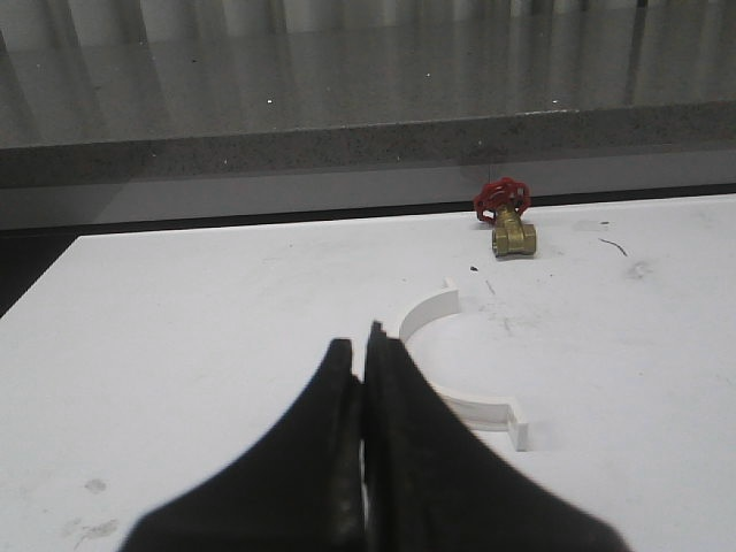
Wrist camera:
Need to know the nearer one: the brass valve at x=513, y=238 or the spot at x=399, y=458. The spot at x=399, y=458.
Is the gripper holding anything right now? No, the gripper doesn't appear to be holding anything.
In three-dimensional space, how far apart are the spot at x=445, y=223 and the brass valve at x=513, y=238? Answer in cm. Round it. Approximately 9 centimeters.
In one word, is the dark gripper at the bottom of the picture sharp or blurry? Blurry
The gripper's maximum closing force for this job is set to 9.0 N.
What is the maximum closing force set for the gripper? 9.0 N
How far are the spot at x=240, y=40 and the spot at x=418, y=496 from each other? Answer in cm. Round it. Approximately 109 centimeters.
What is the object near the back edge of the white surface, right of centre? It is a brass valve with a red round handle.
